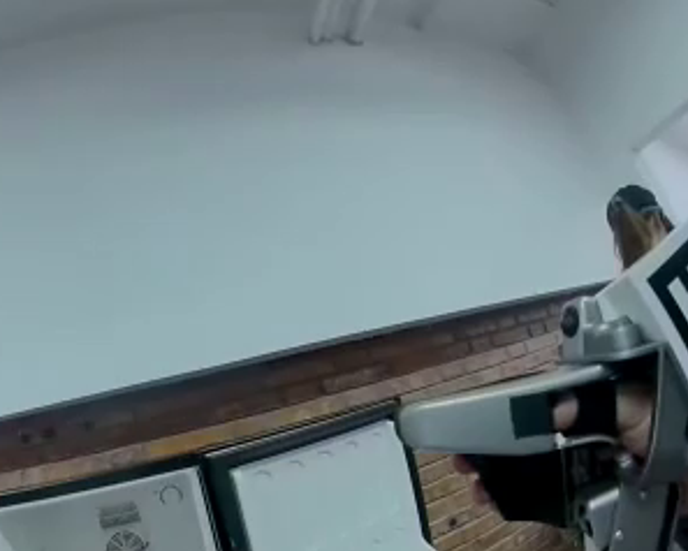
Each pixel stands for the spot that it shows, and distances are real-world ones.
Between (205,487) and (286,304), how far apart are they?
1.944 feet

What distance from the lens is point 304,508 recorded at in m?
0.453

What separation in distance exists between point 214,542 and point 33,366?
0.644 metres

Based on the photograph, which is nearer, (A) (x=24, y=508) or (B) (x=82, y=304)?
(A) (x=24, y=508)

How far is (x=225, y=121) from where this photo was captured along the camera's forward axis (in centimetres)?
117.3

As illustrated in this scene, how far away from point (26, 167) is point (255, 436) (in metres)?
1.108

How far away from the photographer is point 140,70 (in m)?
1.178

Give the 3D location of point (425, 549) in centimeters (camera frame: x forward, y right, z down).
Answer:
(55.5, 19.5, 47.6)

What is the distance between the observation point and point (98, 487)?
1.140 ft

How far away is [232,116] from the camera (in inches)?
47.04

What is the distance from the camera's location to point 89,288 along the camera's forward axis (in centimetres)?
74.1

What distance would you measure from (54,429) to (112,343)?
1.046ft

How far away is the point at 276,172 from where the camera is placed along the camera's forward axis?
1.139 metres

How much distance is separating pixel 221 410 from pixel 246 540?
1.746 feet

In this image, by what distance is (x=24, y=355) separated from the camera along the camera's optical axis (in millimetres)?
593

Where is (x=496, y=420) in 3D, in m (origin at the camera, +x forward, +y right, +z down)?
(0.163, 0.075, 0.061)

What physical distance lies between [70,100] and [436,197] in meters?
1.328

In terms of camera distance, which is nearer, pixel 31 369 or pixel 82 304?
pixel 31 369

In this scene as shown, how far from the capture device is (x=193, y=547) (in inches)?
19.98

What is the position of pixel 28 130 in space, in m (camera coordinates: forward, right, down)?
(0.893, -0.965, -0.594)

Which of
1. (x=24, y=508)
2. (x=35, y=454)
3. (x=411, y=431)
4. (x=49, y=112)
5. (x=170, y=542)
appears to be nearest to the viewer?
(x=411, y=431)

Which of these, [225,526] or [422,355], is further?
[422,355]

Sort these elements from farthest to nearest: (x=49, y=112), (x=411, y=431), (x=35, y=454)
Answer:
1. (x=49, y=112)
2. (x=35, y=454)
3. (x=411, y=431)
